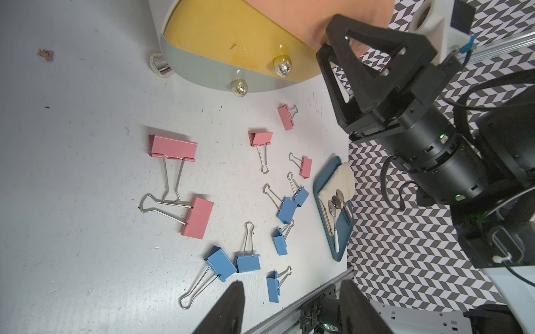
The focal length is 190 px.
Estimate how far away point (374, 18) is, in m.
0.183
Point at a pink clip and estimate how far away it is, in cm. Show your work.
Location: (194, 230)
Edge pixels: (187, 215), (207, 222)
Size in the image = sqrt((207 - 187)^2 + (222 - 215)^2) = 21 px
Physical size ≈ 2.9 cm
Depth = focal length * physical size / size in the image = 190 * 2.9 / 21 = 26.2 cm
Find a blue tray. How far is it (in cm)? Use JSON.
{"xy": [344, 227], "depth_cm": 73.0}
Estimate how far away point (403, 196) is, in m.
0.730
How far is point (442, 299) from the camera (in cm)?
63.5
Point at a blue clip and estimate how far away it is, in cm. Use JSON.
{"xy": [218, 261], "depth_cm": 29.1}
